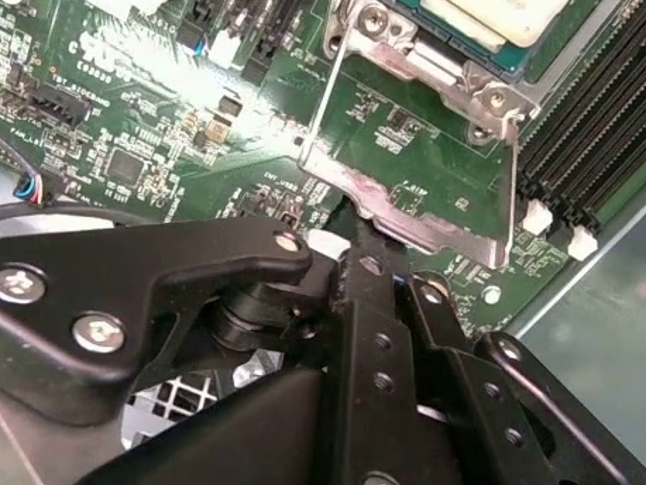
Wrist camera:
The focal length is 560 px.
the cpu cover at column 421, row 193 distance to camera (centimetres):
20.2
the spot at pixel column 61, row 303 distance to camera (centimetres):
7.0
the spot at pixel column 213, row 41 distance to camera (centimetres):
16.0
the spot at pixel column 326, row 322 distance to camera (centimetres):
10.4
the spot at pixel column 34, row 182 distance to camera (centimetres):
18.4
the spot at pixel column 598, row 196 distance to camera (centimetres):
19.5
